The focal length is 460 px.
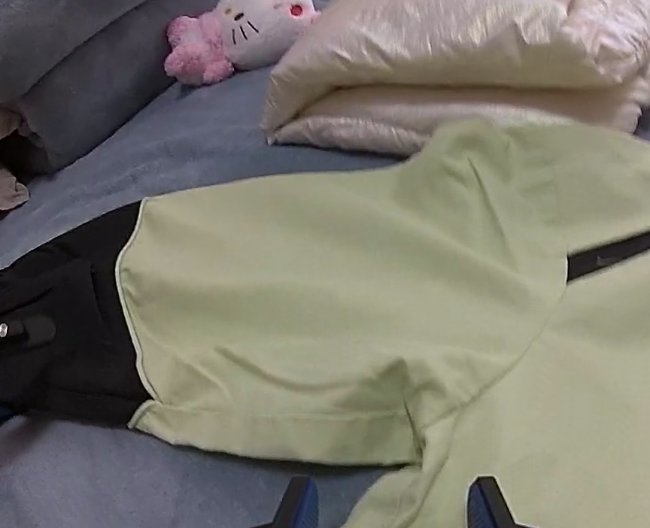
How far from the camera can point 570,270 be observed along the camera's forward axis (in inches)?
7.36

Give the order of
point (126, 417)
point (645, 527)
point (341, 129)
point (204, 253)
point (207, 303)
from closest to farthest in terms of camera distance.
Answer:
1. point (645, 527)
2. point (126, 417)
3. point (207, 303)
4. point (204, 253)
5. point (341, 129)

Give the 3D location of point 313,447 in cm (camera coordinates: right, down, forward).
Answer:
(-0.5, 6.3, 15.0)

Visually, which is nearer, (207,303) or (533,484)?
(533,484)

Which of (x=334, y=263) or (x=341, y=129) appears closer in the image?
(x=334, y=263)

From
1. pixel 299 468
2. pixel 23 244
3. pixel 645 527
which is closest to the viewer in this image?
pixel 645 527

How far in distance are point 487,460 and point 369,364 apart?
5.2cm

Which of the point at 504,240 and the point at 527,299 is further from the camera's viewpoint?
the point at 504,240

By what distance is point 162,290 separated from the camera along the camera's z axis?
25.1 cm

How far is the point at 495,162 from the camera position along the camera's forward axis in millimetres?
242

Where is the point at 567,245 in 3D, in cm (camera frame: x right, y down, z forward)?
(11.5, -1.3, 20.0)

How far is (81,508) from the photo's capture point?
175mm

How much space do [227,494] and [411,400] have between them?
0.088 meters

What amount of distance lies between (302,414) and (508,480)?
0.075 m

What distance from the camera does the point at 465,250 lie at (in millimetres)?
205

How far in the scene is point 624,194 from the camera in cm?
21.3

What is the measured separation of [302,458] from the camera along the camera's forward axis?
0.151 metres

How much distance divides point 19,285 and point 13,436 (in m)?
0.142

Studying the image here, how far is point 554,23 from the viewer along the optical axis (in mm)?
221

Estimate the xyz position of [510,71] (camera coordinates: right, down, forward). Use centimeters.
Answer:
(10.4, -12.2, 24.7)

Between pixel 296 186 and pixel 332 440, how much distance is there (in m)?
0.186

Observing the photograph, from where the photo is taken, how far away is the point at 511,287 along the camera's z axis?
0.183 metres

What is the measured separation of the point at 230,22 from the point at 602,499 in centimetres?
62.6
